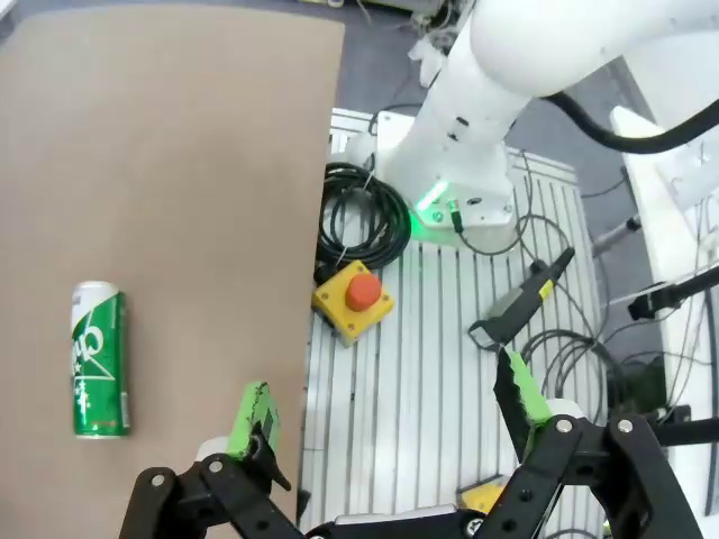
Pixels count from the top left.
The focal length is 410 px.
Q: So how much further back is the spot at pixel [374, 165] than the spot at pixel [133, 385], then (millimeters)?
A: 277
Q: the depth at the spot at pixel [236, 155] (millimeters)?
A: 430
Q: Is the spot at pixel [439, 320] less than 1000 mm out from the lens? Write 1 for yes and 0 for no.
A: 1
Q: what depth is the spot at pixel [32, 429] at
Give it in millimeters.
A: 279
Q: From the camera, how far is the spot at pixel [408, 340] (millimeters)?
A: 543
